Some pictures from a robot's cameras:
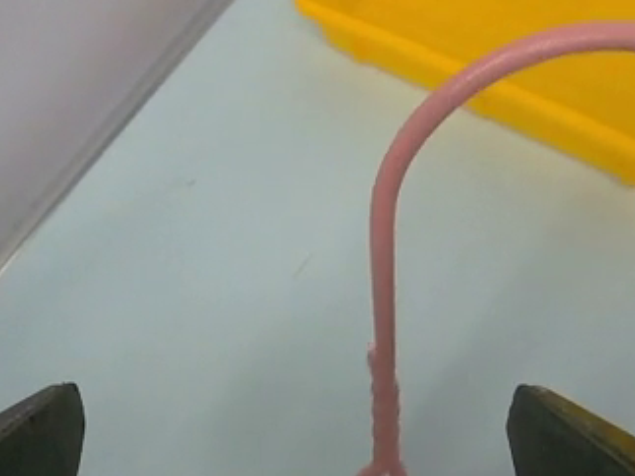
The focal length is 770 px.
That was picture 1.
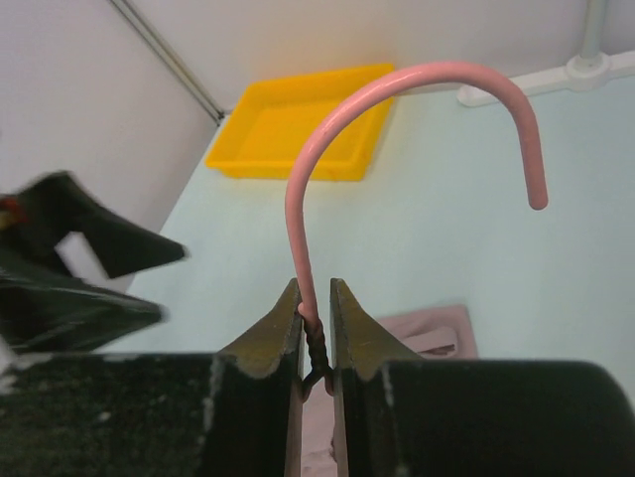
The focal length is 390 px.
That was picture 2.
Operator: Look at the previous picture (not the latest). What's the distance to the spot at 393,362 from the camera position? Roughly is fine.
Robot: Approximately 0.54 metres
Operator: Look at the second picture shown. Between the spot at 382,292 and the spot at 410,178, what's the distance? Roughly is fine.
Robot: Approximately 0.21 metres
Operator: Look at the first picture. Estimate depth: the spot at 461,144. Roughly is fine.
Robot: Approximately 0.62 metres
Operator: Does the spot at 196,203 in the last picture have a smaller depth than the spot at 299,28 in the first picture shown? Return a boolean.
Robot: False
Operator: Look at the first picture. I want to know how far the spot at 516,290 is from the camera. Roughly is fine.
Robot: Approximately 0.55 metres
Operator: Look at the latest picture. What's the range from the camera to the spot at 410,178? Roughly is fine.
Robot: Approximately 0.65 metres
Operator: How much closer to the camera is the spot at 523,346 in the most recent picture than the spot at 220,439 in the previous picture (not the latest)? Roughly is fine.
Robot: 0.10 metres
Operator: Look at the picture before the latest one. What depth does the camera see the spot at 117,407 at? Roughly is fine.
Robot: Approximately 0.59 metres
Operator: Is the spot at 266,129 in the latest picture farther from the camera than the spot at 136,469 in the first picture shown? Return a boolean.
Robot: True
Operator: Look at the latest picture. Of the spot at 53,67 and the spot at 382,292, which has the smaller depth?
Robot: The spot at 382,292
